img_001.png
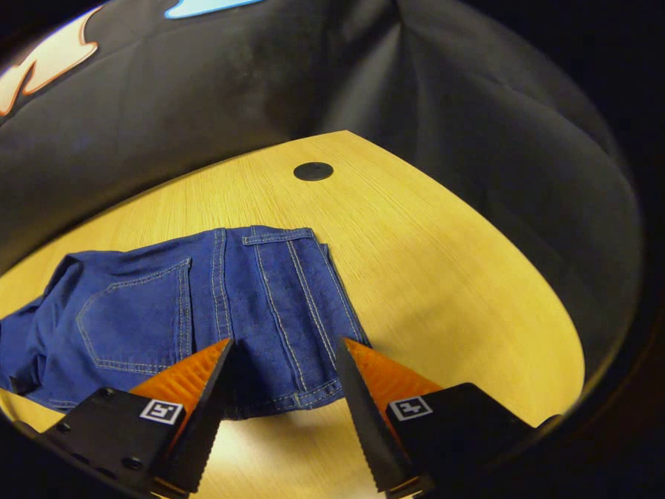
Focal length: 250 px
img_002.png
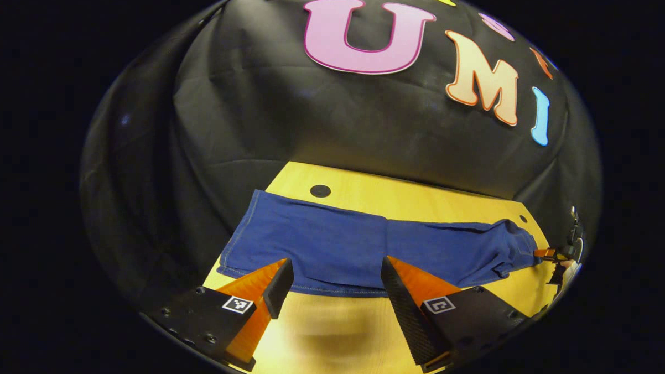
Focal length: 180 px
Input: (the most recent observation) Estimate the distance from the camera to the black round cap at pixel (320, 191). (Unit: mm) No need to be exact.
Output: 429mm
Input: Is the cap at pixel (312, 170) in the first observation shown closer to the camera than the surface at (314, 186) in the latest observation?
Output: yep
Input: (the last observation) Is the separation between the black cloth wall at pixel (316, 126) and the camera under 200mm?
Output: nope
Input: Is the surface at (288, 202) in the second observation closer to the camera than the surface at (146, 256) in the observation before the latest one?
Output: nope
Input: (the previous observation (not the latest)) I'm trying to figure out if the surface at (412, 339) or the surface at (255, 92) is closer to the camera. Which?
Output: the surface at (412, 339)
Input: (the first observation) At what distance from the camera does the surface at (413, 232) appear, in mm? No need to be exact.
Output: 257mm
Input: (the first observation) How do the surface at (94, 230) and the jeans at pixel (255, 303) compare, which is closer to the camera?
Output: the jeans at pixel (255, 303)
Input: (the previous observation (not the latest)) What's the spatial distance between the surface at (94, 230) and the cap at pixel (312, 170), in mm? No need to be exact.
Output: 420mm
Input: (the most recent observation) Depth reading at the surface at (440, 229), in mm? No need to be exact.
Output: 336mm
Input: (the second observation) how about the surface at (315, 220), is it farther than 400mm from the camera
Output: nope
